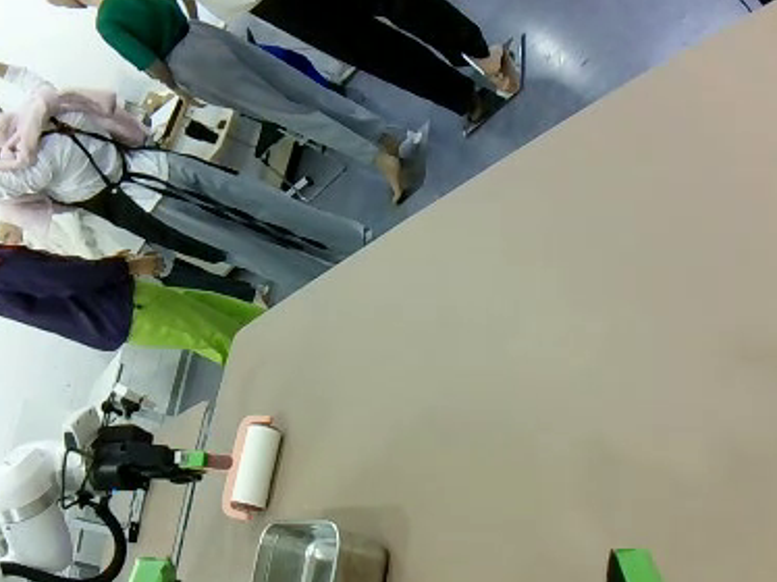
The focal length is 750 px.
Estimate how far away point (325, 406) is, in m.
0.862
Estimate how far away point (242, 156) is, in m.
4.037
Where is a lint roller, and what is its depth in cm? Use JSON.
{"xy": [258, 437], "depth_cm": 92.4}
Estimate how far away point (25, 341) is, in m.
3.434
